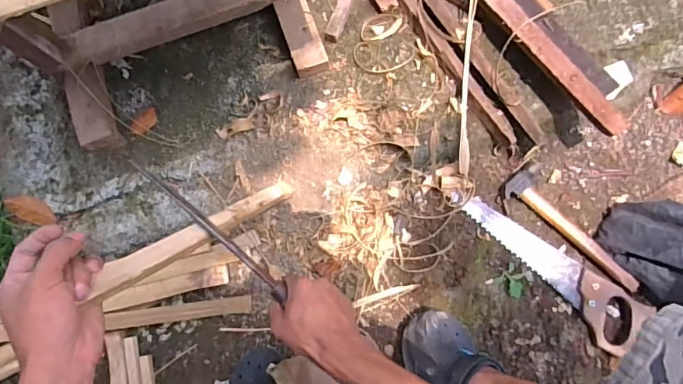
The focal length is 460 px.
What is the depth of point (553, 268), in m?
0.73
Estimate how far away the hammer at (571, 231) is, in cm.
75.1
